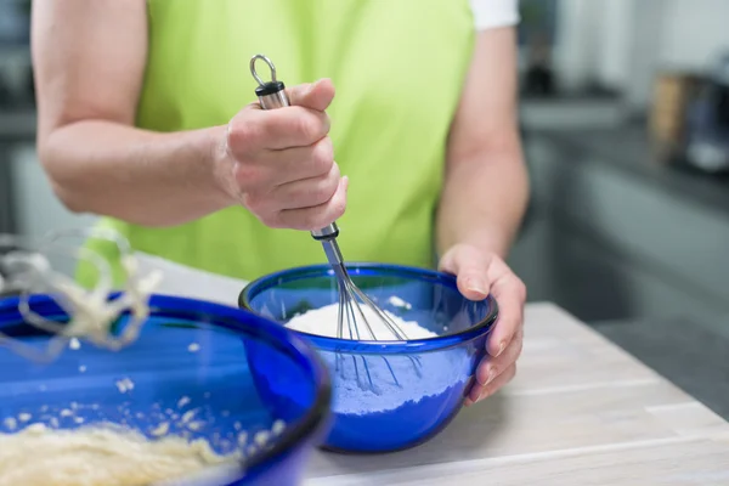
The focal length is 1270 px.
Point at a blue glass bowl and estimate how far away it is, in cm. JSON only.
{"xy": [412, 361], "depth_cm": 88.8}
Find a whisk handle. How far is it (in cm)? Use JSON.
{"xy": [272, 102], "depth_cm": 90.7}
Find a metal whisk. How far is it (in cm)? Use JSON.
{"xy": [335, 259], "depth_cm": 98.3}
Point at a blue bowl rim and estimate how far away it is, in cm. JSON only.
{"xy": [372, 343], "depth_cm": 87.5}
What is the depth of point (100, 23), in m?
1.130
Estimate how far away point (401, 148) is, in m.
1.288
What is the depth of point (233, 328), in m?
0.856
